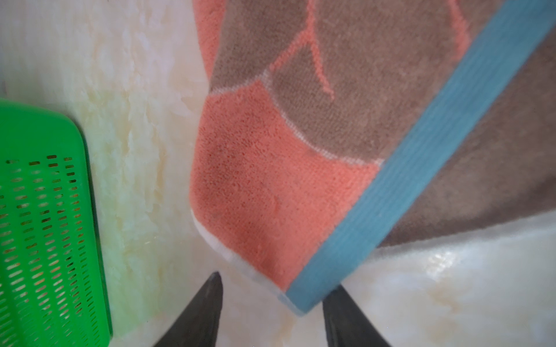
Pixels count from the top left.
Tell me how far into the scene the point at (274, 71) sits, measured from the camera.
8.4 cm.
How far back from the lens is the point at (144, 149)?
17.0 cm.
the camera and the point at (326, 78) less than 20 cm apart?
Yes.
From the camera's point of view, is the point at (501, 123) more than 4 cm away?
Yes.
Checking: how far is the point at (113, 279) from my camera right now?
24.4 cm.
